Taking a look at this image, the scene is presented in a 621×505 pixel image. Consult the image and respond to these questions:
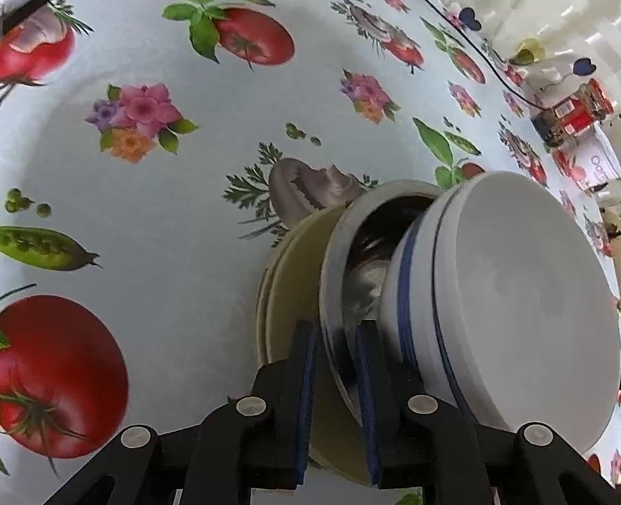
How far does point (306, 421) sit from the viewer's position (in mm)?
78

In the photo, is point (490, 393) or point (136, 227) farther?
point (136, 227)

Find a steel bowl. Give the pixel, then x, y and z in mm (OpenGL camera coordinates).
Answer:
(338, 271), at (10, -7, -132)

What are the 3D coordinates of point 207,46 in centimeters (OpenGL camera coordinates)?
(-7.1, 13.7, -22.0)

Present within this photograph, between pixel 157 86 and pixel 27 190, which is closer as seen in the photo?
pixel 27 190

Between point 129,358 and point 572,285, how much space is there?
0.639ft

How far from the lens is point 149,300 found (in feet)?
0.507

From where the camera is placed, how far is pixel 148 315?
15.2 cm

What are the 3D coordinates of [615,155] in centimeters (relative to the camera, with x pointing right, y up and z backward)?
(57.3, 17.8, -52.2)

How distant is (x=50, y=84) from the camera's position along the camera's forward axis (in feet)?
0.512

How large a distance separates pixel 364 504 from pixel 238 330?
0.375 ft

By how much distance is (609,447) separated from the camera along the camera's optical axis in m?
0.320

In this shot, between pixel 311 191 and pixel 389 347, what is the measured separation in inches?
5.20

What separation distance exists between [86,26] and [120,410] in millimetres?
221

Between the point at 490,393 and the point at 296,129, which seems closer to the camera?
the point at 490,393

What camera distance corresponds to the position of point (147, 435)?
6.9 centimetres

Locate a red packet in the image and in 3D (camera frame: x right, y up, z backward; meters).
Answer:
(572, 114), at (0.405, 0.212, -0.452)

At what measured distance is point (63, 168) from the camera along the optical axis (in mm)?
151

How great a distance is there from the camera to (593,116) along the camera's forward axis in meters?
0.433
